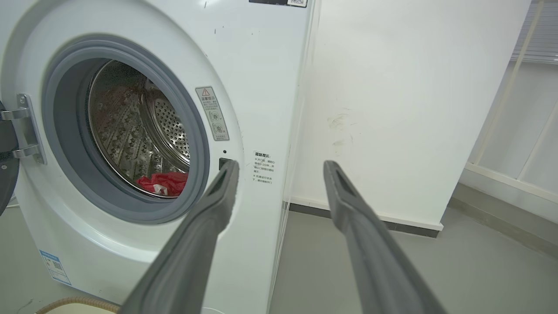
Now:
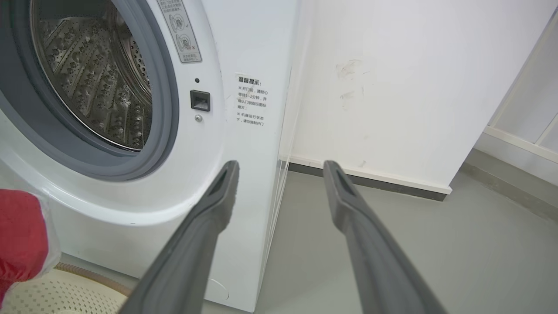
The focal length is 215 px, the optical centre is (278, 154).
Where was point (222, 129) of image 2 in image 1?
[241, 185]
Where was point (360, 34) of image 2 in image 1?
[346, 94]
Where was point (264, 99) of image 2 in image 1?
[272, 166]
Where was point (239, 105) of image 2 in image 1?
[254, 170]
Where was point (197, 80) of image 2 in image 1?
[224, 151]
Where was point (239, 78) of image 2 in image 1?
[256, 153]
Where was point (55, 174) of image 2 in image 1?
[94, 219]
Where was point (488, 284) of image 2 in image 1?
out of view
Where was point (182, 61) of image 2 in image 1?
[215, 139]
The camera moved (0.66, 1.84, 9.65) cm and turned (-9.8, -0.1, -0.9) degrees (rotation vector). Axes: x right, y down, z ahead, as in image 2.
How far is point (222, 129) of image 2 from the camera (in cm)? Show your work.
In image 1: (241, 185)
Lens distortion: small
With the camera's turn undone = (241, 185) rotated by (9.8, 0.1, 0.9) degrees = (242, 147)
Parallax in x = 242 - 222 = 20 px
Pixels from centre = 242 - 278 = -36 px
Depth = (focal length · move right - pixels from centre · move ahead) / parallax = (215 · 0.66 - (-36) · 9.65) / 20 = (141.9 - (-347.4)) / 20 = 489.3 / 20 = 24.5 cm
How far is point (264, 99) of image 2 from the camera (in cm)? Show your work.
In image 1: (272, 166)
Lens distortion: small
With the camera's turn undone = (272, 166) rotated by (9.8, 0.1, 0.9) degrees = (272, 129)
Parallax in y = 129 - 99 = 30 px
Pixels from centre = 129 - 154 = -25 px
Depth = (focal length · move down - pixels from centre · move ahead) / parallax = (215 · 1.84 - (-25) · 9.65) / 30 = (395.6 - (-241.25)) / 30 = 636.85 / 30 = 21.2 cm
